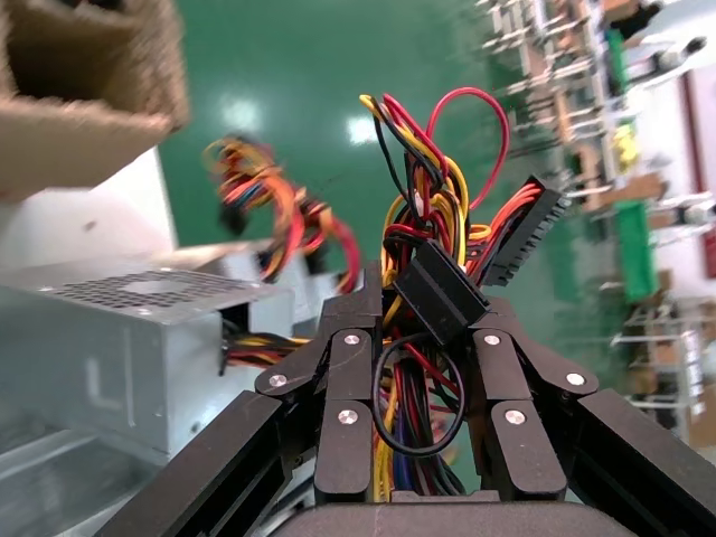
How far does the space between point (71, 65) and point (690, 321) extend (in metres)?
6.129

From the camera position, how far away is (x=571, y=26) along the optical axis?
3597mm

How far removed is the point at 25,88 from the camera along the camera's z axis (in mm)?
422

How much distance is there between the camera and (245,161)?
0.450 meters

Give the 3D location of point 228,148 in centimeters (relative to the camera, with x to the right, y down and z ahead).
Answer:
(-11.8, -11.0, 45.3)

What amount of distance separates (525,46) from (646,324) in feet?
11.210

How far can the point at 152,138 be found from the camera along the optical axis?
1.136ft

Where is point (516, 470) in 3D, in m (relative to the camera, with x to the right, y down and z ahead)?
(0.025, 0.032, 0.075)

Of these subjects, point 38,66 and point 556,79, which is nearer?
point 38,66

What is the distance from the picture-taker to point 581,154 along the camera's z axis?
4132 millimetres

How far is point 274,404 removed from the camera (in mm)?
92

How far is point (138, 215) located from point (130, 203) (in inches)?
0.63

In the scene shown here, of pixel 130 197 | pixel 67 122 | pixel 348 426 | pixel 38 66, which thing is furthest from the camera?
pixel 130 197

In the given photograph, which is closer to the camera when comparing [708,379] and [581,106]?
[581,106]

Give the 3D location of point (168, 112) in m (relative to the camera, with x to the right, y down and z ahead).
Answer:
(-0.135, -0.112, 0.355)

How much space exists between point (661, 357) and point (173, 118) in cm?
598.8

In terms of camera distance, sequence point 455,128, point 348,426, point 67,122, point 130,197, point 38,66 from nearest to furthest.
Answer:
1. point 348,426
2. point 67,122
3. point 38,66
4. point 130,197
5. point 455,128

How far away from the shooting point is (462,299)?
120mm

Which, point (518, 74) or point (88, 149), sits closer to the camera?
point (88, 149)

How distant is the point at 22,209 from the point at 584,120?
4.092 m

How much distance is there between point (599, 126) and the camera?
3715mm

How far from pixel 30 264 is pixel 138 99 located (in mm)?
226

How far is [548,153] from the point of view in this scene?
4.151 meters
